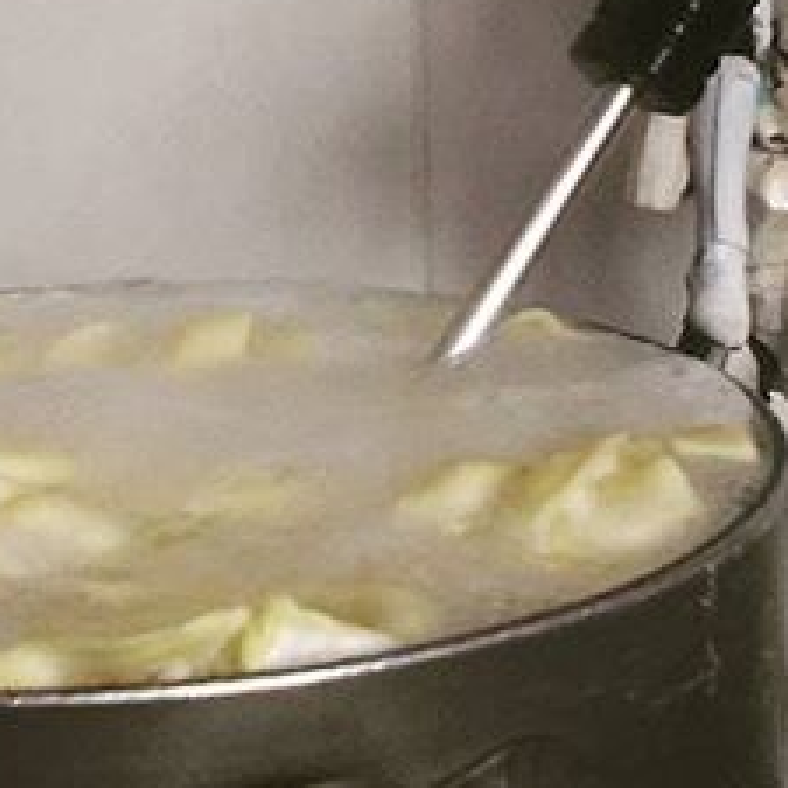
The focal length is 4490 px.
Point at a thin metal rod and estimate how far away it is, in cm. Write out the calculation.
Pixel: (534, 229)
Edges: (446, 362), (628, 89)
Size in the image = sqrt((628 - 446)^2 + (362 - 89)^2) = 328 px
Physical size: about 5.0 cm
Distance from the camera = focal length * physical size / size in the image = 4490 * 5.0 / 328 = 68.4 cm
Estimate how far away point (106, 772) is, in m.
0.523
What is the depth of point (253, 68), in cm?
81.6
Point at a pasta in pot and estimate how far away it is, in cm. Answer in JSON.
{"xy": [82, 488], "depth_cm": 60.9}
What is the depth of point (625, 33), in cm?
68.2
